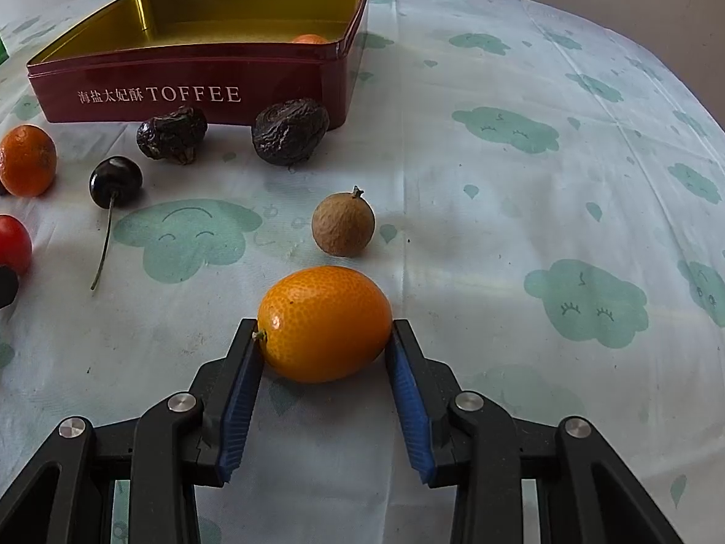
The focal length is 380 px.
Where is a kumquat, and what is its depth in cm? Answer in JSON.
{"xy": [325, 323], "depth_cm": 10.2}
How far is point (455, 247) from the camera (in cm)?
15.3
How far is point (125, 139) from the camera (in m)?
0.20
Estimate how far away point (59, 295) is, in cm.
13.6
